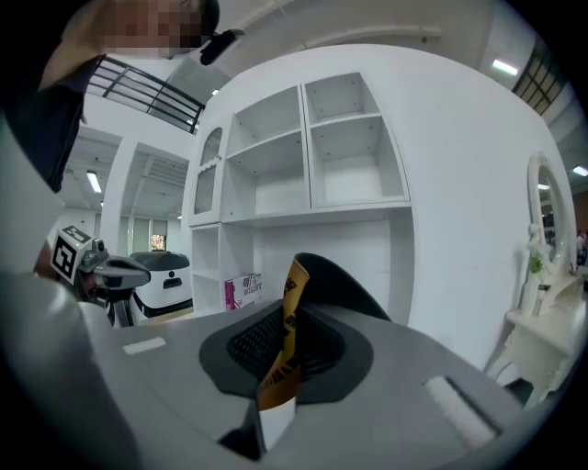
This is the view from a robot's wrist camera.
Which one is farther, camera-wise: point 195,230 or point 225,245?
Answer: Point 195,230
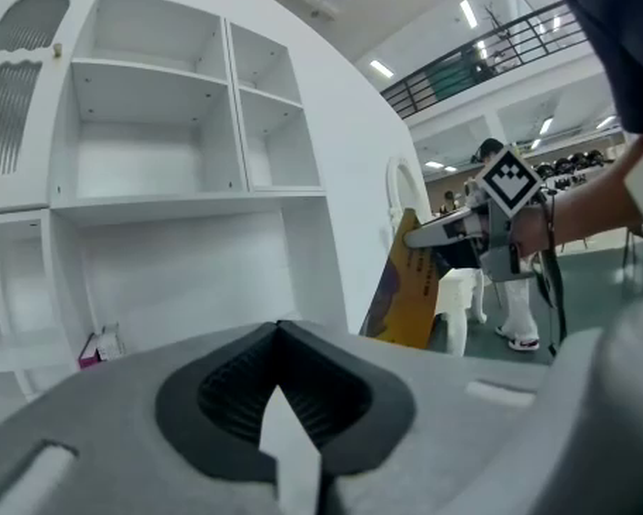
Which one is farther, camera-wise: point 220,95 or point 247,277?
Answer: Point 247,277
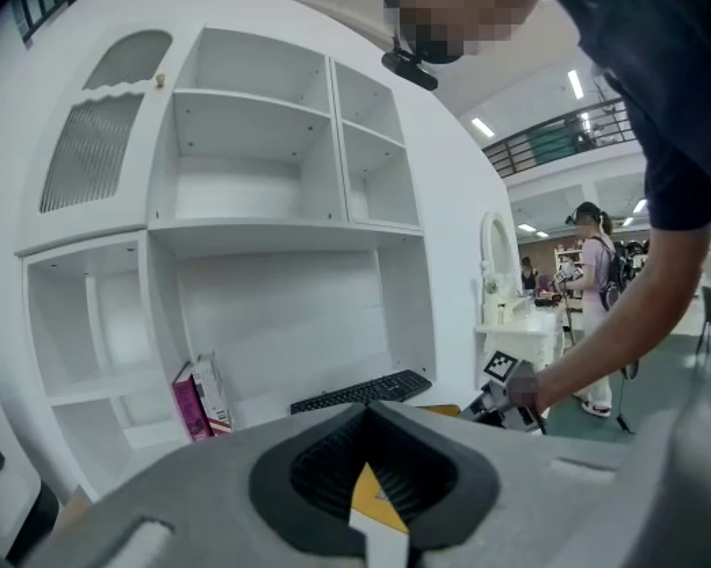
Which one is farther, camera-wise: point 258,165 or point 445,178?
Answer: Point 445,178
